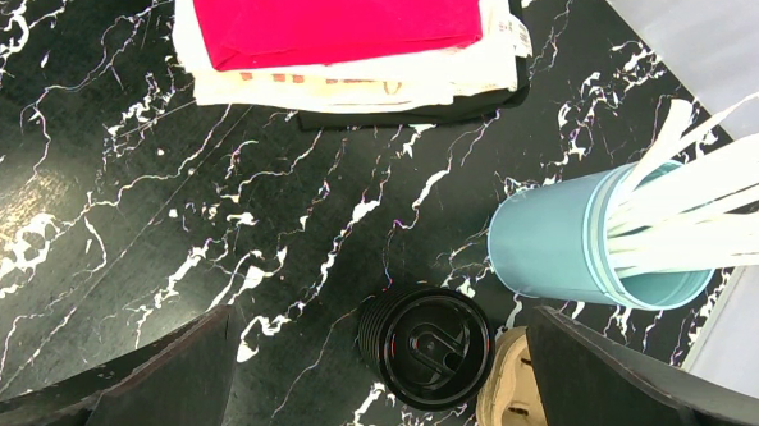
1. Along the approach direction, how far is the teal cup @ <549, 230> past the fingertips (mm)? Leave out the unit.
181
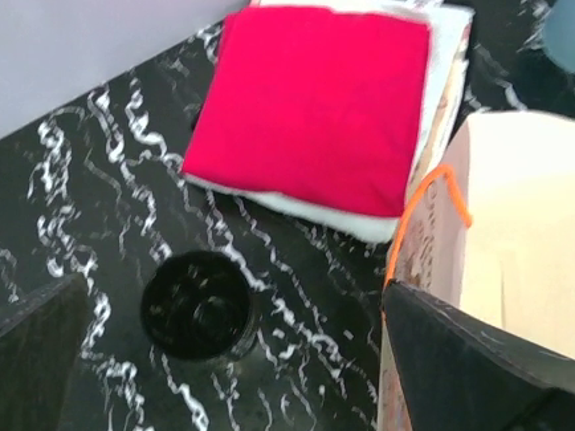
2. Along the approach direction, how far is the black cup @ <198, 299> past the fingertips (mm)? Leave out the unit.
176
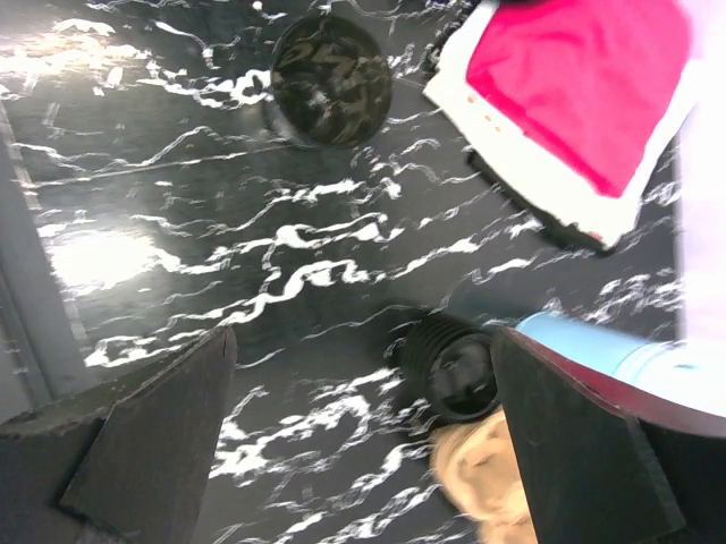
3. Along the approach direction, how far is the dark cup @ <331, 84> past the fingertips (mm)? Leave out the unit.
297
